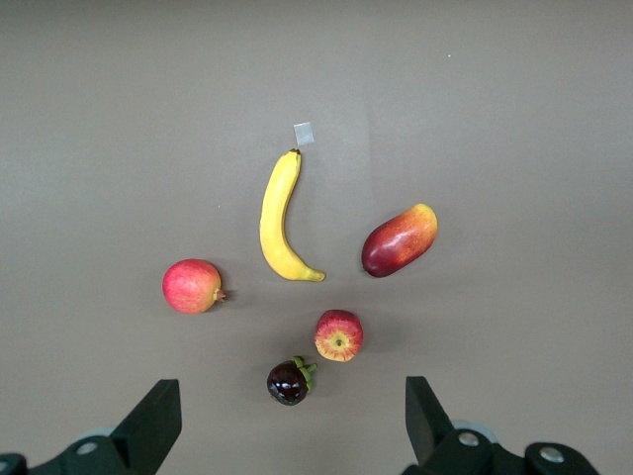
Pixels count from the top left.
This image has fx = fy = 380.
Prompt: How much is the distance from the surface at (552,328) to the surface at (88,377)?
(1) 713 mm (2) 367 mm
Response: (1) 713 mm

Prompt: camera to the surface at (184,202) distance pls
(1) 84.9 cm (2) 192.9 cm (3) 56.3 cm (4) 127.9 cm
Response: (3) 56.3 cm

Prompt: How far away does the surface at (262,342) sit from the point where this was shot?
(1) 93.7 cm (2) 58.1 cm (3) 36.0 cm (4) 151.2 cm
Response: (2) 58.1 cm

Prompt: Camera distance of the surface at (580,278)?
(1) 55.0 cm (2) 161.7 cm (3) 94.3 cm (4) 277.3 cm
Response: (1) 55.0 cm

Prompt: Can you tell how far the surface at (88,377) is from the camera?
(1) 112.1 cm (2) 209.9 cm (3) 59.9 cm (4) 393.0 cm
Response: (3) 59.9 cm

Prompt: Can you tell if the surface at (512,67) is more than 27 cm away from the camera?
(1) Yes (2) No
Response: (1) Yes

